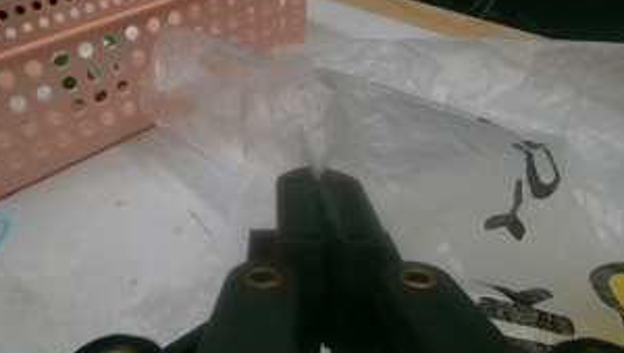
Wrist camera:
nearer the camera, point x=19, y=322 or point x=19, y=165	point x=19, y=322
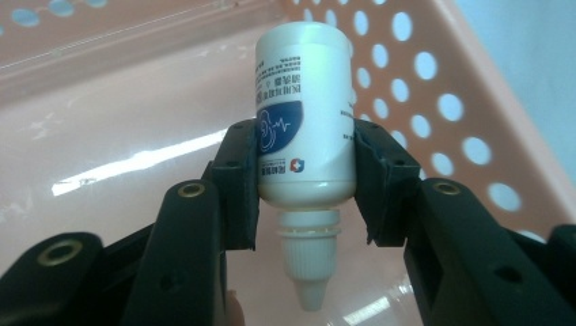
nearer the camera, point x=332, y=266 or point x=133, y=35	point x=332, y=266
